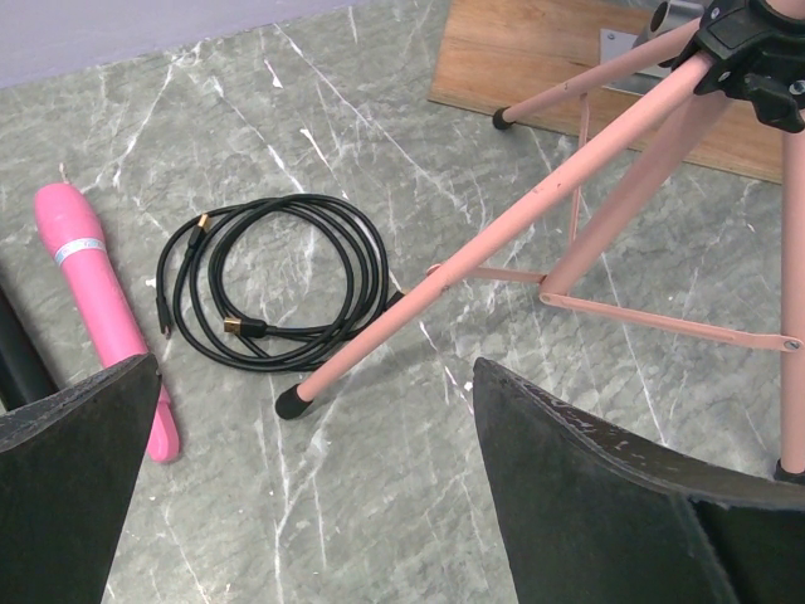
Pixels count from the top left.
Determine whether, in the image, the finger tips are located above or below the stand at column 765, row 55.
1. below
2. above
1.
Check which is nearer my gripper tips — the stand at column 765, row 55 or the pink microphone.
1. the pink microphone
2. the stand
2.
